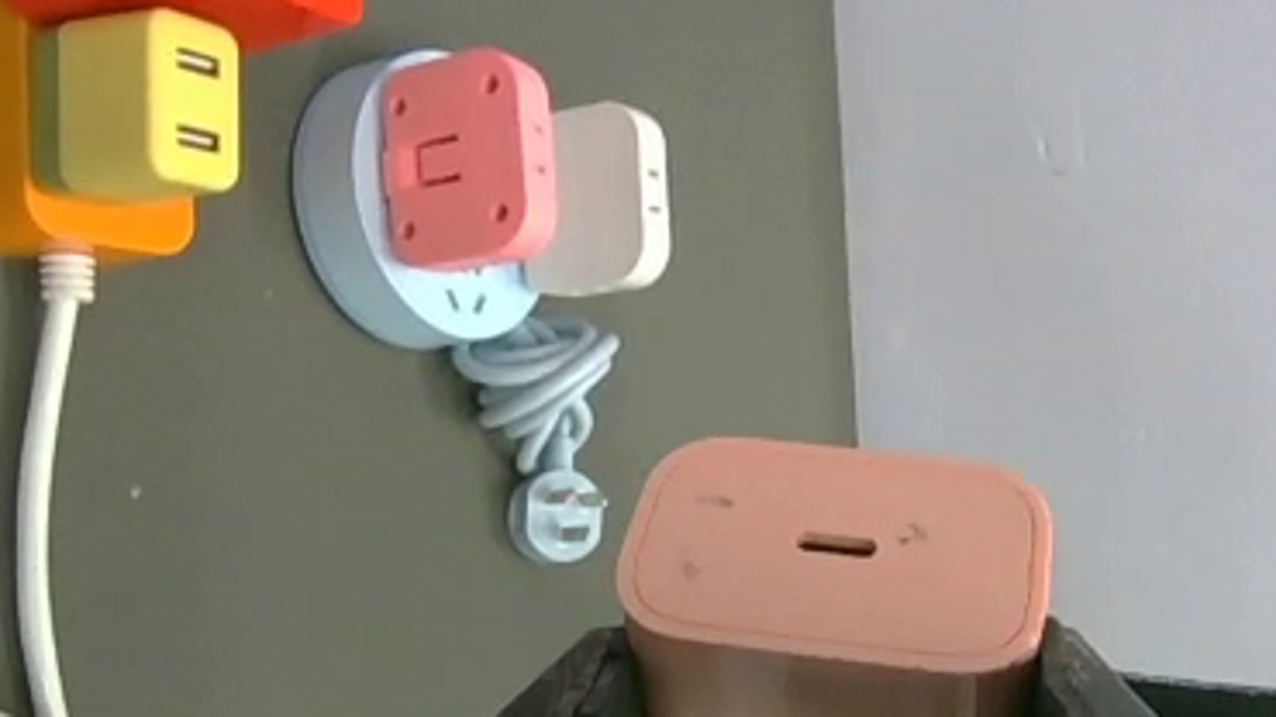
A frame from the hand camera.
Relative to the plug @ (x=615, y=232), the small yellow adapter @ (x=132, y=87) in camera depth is closer.
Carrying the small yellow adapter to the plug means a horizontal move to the right in the frame.
